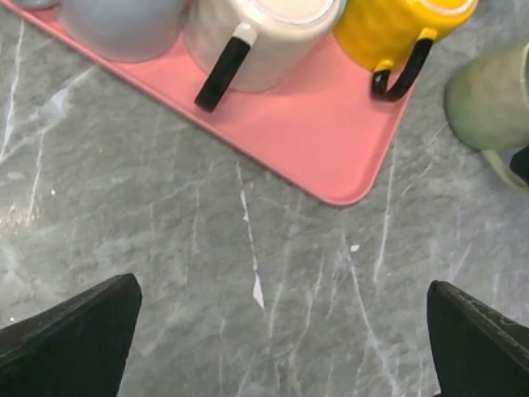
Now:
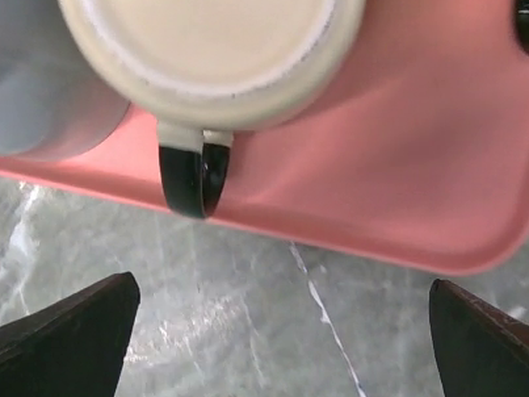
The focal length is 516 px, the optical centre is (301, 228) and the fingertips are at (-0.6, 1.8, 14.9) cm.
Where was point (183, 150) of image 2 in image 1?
[245, 43]
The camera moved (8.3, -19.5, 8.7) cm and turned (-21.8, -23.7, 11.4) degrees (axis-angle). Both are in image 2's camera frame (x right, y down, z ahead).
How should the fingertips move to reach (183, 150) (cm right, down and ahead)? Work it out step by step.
Same point in image 1: (245, 43)
Lens distortion: small
Corrected for the turn = (245, 43) rotated by (21.8, 23.7, -11.4) degrees = (408, -244)
Parallax in y = -244 - 150 = -394 px
Pixels from centre = -244 - 228 = -472 px
Depth = (focal length · move down - pixels from centre · move ahead) / parallax = (516 · (-19.5) - (-472) · 8.7) / (-394) = (-10062 - (-4106.4)) / (-394) = -5955.6 / (-394) = 15.1 cm
Right of the camera = (x - centre x) · depth / focal length = (183 - 301) · 15.1 / 516 = -3.5 cm
Down from the camera = (y - centre y) · depth / focal length = (150 - 228) · 15.1 / 516 = -2.3 cm
From the fingertips = (right, down, depth) - fingertips = (-3.5, -2.3, 15.1) - (-0.6, 1.8, 14.9) = (-2.9, -4.1, 0.2) cm
Would the fingertips close on that exact spot? no
